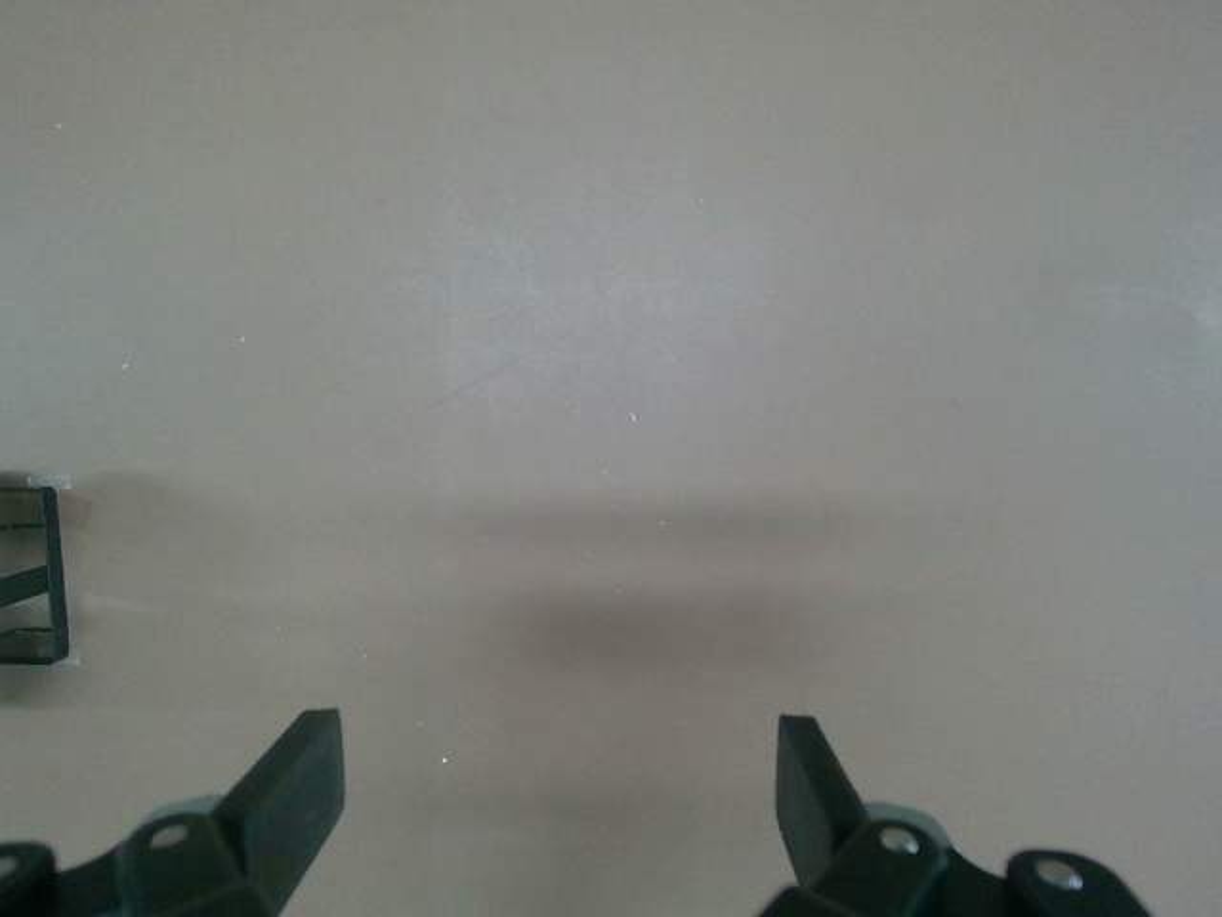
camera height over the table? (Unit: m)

0.537

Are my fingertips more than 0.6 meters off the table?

No

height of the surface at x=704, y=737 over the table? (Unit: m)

0.000

